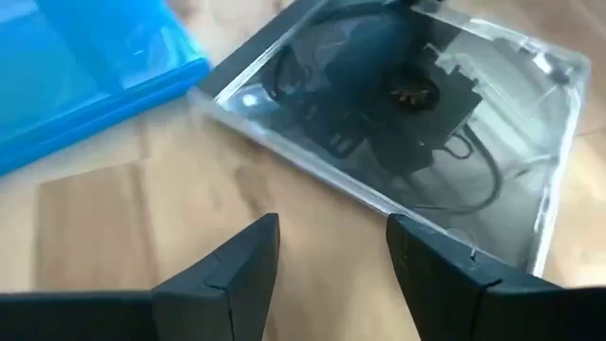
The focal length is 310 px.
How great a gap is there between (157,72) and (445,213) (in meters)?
0.139

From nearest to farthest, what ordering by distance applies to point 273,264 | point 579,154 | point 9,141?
point 273,264
point 9,141
point 579,154

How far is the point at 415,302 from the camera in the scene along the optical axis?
86mm

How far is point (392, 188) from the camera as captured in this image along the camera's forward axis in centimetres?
13.1

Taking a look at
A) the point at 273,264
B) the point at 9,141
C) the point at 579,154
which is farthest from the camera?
the point at 579,154

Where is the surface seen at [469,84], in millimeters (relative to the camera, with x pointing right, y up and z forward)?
(85, 46, 161)

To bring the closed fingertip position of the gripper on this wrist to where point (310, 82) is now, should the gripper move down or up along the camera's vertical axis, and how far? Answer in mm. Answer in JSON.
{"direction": "up", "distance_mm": 62}

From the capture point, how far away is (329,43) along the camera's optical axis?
163 millimetres

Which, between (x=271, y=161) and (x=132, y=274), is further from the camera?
(x=271, y=161)

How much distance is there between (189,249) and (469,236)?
108 millimetres

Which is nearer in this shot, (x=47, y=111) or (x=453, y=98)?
(x=47, y=111)

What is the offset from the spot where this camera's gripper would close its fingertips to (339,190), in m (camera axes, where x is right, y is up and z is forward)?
(0.004, 0.011, 0.026)

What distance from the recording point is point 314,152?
0.136 meters

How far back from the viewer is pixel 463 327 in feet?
0.209

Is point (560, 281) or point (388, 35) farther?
point (388, 35)

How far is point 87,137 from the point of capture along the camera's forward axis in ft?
0.449

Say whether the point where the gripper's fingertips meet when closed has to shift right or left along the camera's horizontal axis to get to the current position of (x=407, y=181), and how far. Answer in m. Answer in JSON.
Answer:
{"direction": "right", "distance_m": 0.033}

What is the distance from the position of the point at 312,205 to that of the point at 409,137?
55 millimetres

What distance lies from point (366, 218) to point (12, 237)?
0.134 m

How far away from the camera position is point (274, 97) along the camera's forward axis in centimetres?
14.5

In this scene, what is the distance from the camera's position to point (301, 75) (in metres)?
0.152

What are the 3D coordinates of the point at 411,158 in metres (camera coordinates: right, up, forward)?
(0.047, 0.006, 0.138)

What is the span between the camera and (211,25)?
0.585 ft

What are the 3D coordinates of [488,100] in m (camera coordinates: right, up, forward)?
(0.093, 0.037, 0.157)

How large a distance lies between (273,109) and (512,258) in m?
0.118

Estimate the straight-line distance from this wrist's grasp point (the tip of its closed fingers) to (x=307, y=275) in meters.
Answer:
0.025

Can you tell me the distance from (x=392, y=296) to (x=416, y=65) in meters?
0.116
